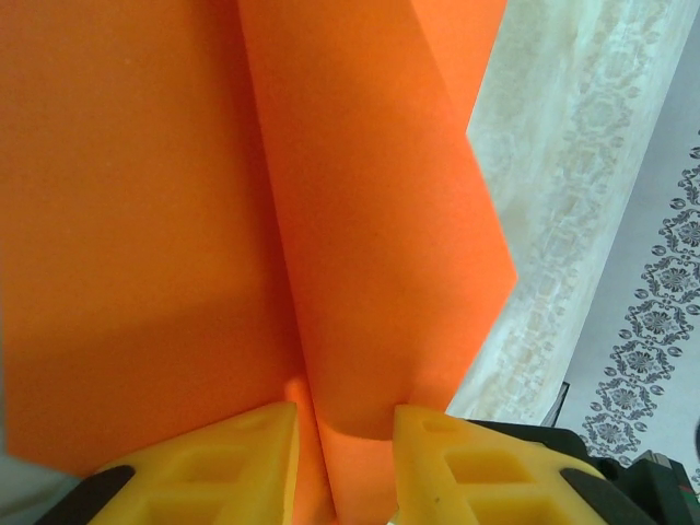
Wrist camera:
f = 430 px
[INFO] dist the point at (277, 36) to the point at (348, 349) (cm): 6
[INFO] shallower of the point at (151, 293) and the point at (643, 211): point at (151, 293)
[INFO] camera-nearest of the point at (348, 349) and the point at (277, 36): point at (277, 36)
